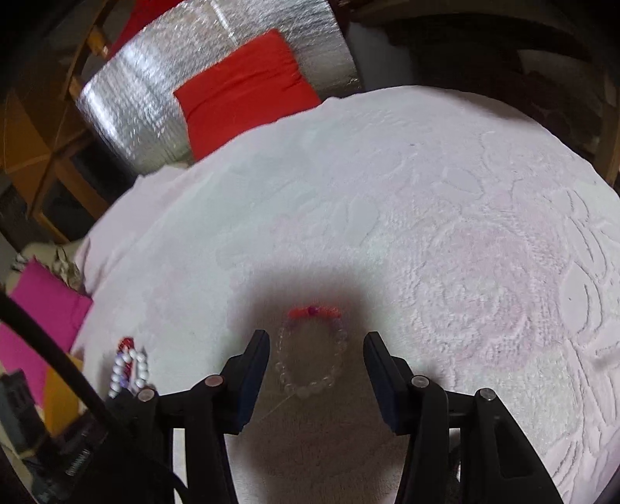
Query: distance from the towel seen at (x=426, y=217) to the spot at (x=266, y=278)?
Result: The distance from the towel seen at (x=426, y=217) to the spot at (x=266, y=278) is 13.6 cm.
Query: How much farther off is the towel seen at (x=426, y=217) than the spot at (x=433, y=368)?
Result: The towel seen at (x=426, y=217) sits deeper in the scene than the spot at (x=433, y=368), by 5.6 cm.
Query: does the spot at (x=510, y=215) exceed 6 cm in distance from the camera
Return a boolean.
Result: True
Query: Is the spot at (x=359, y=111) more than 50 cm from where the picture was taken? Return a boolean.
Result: False
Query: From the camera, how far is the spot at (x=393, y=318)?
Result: The spot at (x=393, y=318) sits 13.5 cm from the camera.
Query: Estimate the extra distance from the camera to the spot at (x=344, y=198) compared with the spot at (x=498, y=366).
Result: The range offset of the spot at (x=344, y=198) beyond the spot at (x=498, y=366) is 11.6 cm.
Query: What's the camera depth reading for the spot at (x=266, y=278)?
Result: The spot at (x=266, y=278) appears at a camera distance of 18.8 cm.
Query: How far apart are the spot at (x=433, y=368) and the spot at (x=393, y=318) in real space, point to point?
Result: The straight-line distance between the spot at (x=433, y=368) and the spot at (x=393, y=318) is 3.9 cm.
